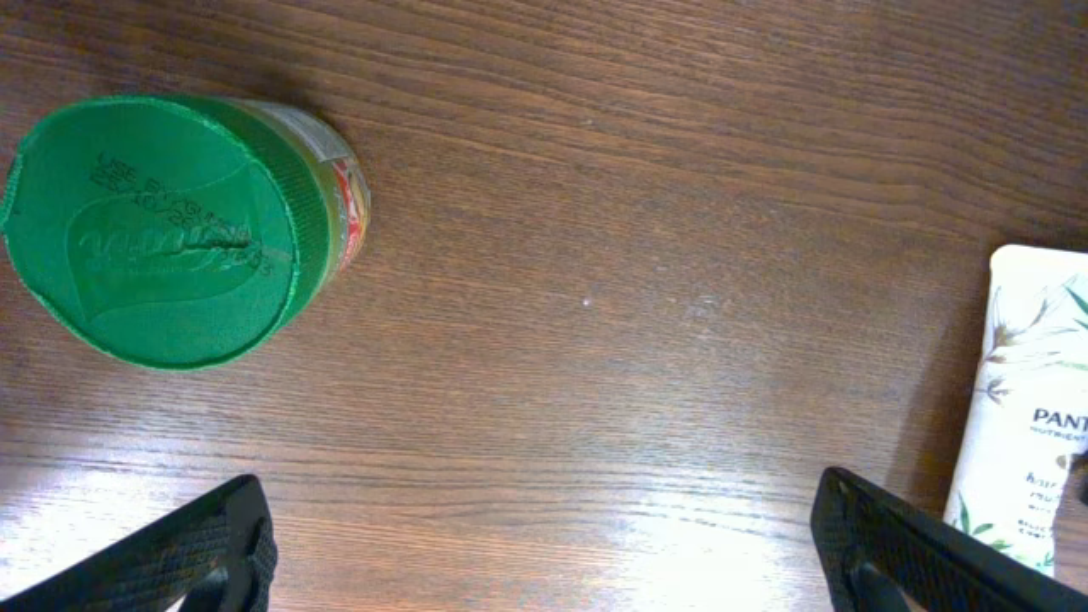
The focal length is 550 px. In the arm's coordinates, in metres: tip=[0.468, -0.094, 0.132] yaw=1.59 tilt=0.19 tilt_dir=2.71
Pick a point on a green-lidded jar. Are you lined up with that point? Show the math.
Green-lidded jar: pixel (187, 204)
Going straight down, the gripper lands at: (516, 294)
Gap right in the image ≈ -0.078 m
Gap up in the image ≈ 0.046 m
Image right, in the arm's axes = (cos(yaw), sin(yaw)) = (cos(1.59), sin(1.59)) = (-0.019, 1.000)
Image up, in the arm's axes = (-sin(yaw), cos(yaw)) = (-1.000, -0.019)
Move = gap right · image right + gap up · image up = -0.078 · (-0.019, 1.000) + 0.046 · (-1.000, -0.019) = (-0.045, -0.079) m
Goal = tip + move = (0.468, -0.094) + (-0.045, -0.079) = (0.423, -0.173) m
Distance to move = √((-0.045)² + (-0.079)²) = 0.091 m
Lined up (within 0.02 m)? 0.091 ≥ 0.02, so no
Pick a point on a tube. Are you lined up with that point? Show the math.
Tube: pixel (1025, 434)
Going straight down, the gripper lands at: (516, 294)
Gap right in the image ≈ 0.218 m
Gap up in the image ≈ -0.058 m
Image right, in the arm's axes = (cos(yaw), sin(yaw)) = (cos(1.59), sin(1.59)) = (-0.019, 1.000)
Image up, in the arm's axes = (-sin(yaw), cos(yaw)) = (-1.000, -0.019)
Move = gap right · image right + gap up · image up = 0.218 · (-0.019, 1.000) + (-0.058) · (-1.000, -0.019) = (0.054, 0.219) m
Goal = tip + move = (0.468, -0.094) + (0.054, 0.219) = (0.522, 0.125) m
Distance to move = √(0.054² + 0.219²) = 0.226 m
Lined up (within 0.02 m)? 0.226 ≥ 0.02, so no
